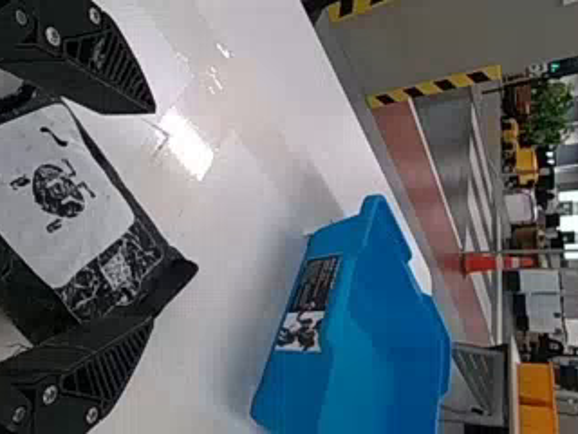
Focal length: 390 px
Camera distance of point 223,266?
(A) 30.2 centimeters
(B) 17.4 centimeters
(A) 30.2 centimeters
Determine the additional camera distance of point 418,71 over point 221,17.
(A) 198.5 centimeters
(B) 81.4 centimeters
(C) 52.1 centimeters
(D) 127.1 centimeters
(A) 198.5 centimeters
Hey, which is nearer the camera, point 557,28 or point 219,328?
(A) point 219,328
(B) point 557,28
(A) point 219,328
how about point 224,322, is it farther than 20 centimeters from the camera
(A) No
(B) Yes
(B) Yes
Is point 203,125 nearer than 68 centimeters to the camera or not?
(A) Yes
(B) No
(A) Yes
